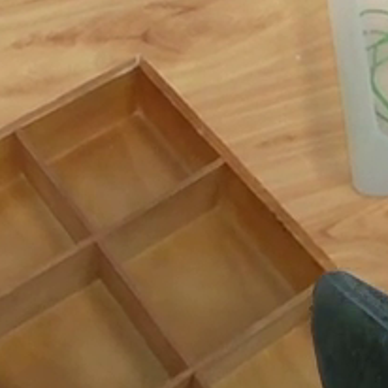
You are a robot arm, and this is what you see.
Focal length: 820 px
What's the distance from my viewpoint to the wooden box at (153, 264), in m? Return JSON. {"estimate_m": 0.457}
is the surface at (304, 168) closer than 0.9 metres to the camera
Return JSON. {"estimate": true}
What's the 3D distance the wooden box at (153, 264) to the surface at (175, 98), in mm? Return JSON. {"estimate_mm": 94}
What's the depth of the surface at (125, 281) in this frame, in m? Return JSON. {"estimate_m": 0.425}
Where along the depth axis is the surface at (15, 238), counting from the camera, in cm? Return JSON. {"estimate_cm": 46.0}
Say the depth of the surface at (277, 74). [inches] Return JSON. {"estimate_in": 21.3}
